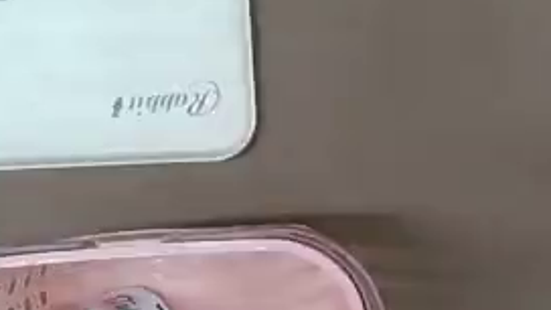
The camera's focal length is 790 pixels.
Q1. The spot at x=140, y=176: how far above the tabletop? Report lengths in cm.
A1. 0.0 cm

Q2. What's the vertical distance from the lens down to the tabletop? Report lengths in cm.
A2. 62.3 cm

